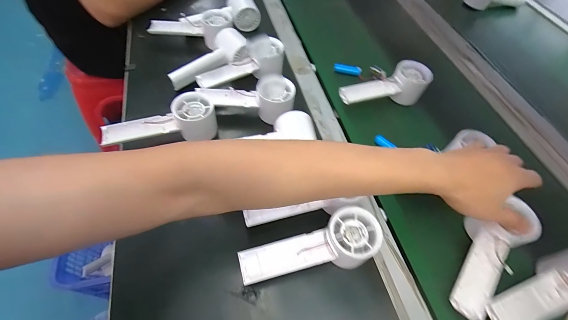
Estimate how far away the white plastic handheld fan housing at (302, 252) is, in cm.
32.3
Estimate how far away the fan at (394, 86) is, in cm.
48.2
